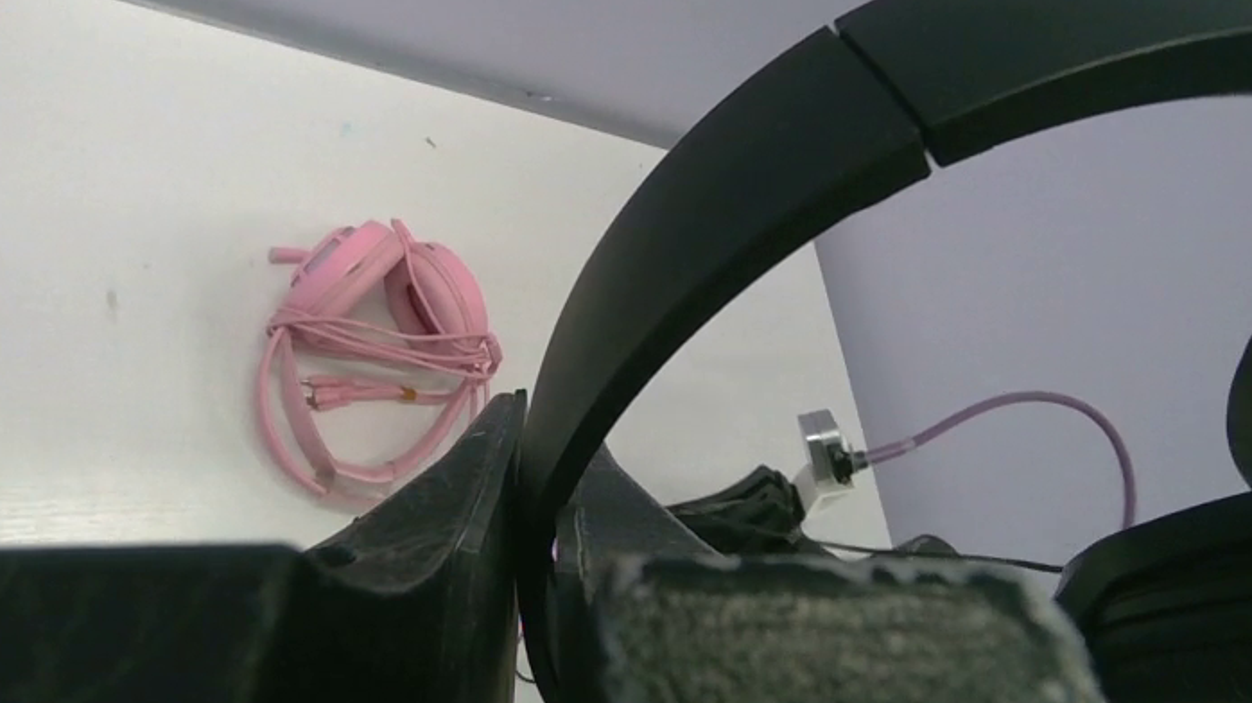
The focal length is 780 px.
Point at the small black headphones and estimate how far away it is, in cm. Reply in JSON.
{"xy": [1082, 27], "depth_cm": 6.3}
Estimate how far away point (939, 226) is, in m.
0.98
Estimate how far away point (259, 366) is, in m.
0.57
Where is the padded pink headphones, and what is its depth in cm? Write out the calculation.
Location: (442, 341)
Endpoints: (256, 389), (486, 318)
Apparent size = √((486 - 256)² + (389 - 318)²) = 241 px
Actual size ≈ 17.9 cm
Depth = focal length × actual size / apparent size = 780 × 17.9 / 241 = 57.9 cm
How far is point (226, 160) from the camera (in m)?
0.64
